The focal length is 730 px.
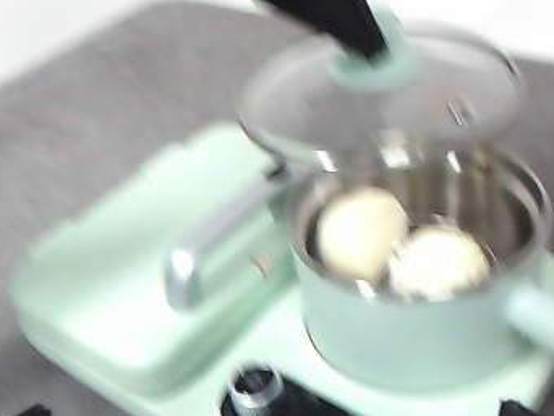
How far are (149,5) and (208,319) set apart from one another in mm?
794

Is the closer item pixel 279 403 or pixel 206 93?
pixel 279 403

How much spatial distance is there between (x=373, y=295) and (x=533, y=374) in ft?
0.402

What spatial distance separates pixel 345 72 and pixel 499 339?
191mm

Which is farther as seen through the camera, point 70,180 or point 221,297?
point 70,180

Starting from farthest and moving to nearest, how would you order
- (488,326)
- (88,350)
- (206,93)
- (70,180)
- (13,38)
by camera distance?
(13,38) > (206,93) > (70,180) > (88,350) > (488,326)

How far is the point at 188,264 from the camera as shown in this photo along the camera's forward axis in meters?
0.469

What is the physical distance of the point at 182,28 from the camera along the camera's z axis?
41.98 inches

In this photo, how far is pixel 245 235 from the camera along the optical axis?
503 millimetres

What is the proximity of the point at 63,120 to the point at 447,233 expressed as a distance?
589 mm

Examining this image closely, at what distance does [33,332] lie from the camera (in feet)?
1.722

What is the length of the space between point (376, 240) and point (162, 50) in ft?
2.088

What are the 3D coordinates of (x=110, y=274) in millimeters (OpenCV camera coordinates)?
(-119, 48, 520)

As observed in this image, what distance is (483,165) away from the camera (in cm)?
46.6

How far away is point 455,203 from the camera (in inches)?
18.40

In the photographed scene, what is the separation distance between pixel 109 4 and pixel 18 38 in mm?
329

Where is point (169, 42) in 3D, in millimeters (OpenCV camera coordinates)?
(-150, -229, 1032)

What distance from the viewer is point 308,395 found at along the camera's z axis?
44.7cm

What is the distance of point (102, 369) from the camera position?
47.4cm

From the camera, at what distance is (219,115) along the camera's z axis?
856 millimetres

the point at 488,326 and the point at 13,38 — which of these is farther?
the point at 13,38

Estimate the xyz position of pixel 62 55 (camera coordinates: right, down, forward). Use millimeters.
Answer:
(-304, -215, 1050)

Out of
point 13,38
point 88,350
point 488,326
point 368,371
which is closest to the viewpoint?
point 488,326
